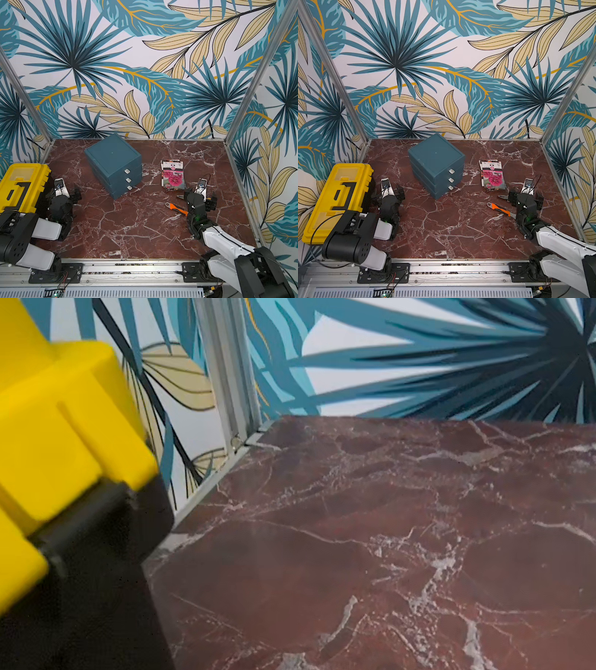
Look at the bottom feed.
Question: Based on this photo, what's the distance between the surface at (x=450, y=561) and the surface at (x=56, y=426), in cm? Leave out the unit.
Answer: 23.7

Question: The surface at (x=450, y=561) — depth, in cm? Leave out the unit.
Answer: 30.2

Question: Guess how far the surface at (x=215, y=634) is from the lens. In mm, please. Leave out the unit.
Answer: 274

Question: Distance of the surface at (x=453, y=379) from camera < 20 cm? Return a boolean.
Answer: false

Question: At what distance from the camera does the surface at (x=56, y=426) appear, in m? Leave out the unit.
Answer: 0.125

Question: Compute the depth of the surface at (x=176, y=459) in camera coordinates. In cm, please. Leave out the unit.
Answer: 49.4

